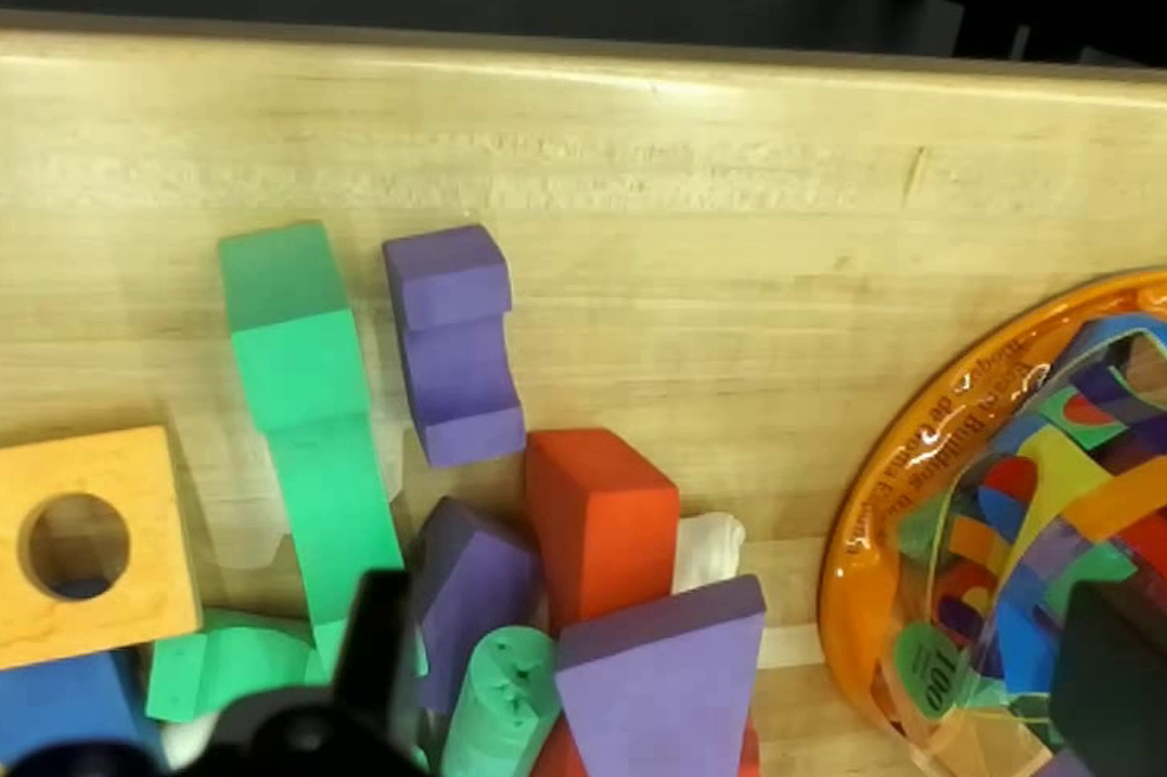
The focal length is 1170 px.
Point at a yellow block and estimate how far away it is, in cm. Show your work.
Position in the image: (32, 627)
Endpoints: (51, 442), (89, 651)
Span in pixels = sqrt((89 - 51)^2 + (651 - 442)^2) = 212 px
Real span: about 7.4 cm
Distance = focal length * real span / span in pixels = 1170 * 7.4 / 212 = 40.8 cm
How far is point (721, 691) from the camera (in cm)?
39.6
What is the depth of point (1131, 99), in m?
0.471
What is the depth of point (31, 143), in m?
0.370
